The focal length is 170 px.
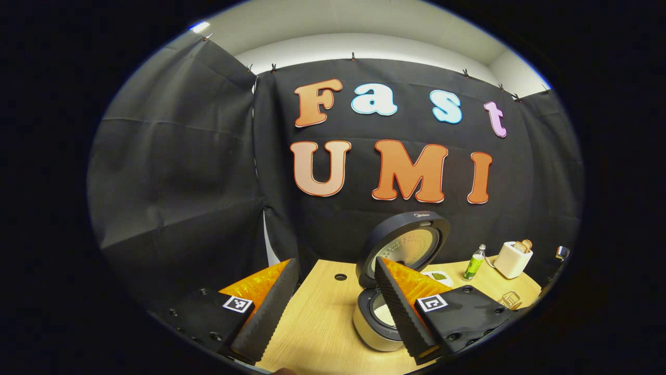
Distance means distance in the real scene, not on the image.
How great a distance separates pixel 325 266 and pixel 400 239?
1.886 feet

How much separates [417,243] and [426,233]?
0.038m

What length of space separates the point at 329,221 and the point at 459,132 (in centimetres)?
88.4

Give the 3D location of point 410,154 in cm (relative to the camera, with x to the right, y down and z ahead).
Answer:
(36.1, -18.9, 70.0)

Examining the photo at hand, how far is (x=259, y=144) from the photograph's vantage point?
2.969 ft

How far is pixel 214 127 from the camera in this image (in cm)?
56.7

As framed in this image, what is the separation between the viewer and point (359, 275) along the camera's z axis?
324 millimetres

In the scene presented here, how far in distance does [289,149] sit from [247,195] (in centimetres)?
37.5

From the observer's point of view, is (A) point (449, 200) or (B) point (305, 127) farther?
(B) point (305, 127)

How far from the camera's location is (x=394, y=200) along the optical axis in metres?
0.745

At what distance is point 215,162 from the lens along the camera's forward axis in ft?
1.953

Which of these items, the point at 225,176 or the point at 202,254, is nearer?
the point at 202,254

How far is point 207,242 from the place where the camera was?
514 millimetres

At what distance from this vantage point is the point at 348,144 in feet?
2.513

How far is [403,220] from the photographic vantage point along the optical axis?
11.30 inches

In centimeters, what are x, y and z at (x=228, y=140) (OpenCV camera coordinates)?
(-52.2, -28.1, 67.3)

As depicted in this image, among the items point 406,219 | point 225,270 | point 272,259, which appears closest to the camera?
point 406,219

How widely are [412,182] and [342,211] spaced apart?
0.380 metres

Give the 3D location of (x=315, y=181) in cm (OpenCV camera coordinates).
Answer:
(-9.4, -5.4, 85.4)

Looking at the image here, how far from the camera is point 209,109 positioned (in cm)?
51.0

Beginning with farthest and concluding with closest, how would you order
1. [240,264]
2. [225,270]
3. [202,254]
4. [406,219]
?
[240,264] → [225,270] → [202,254] → [406,219]

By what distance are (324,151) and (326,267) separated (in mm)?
662

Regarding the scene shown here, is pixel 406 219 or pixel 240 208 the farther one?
pixel 240 208
